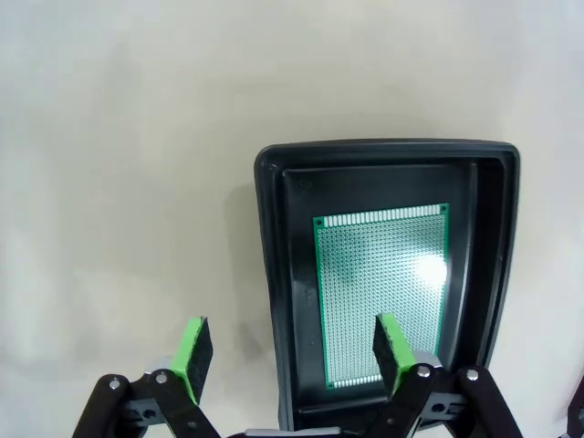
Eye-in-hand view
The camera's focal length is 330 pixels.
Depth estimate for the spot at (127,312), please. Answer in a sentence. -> The depth of the spot at (127,312) is 7.2 in.
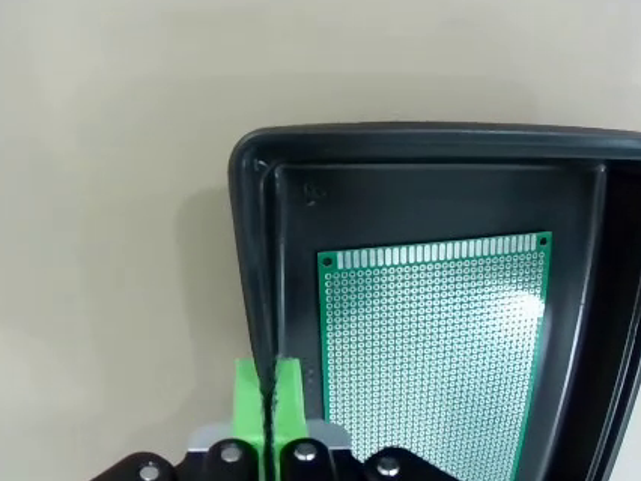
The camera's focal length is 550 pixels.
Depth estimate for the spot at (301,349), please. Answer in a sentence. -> The depth of the spot at (301,349) is 6.8 in.
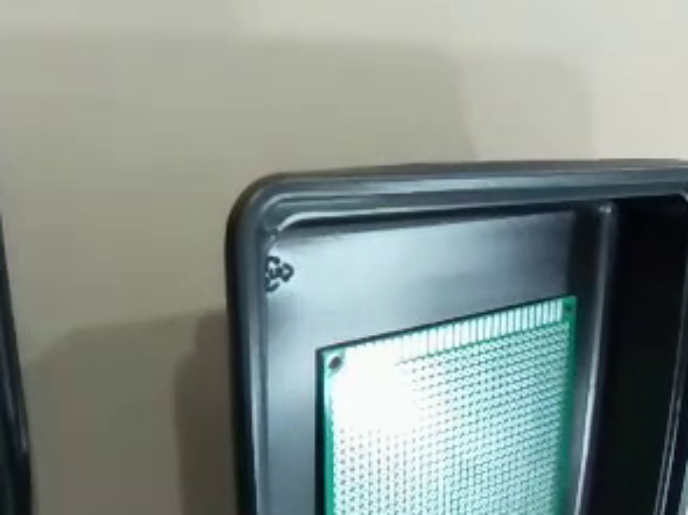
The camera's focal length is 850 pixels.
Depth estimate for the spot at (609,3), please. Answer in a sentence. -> The depth of the spot at (609,3) is 10.2 in.
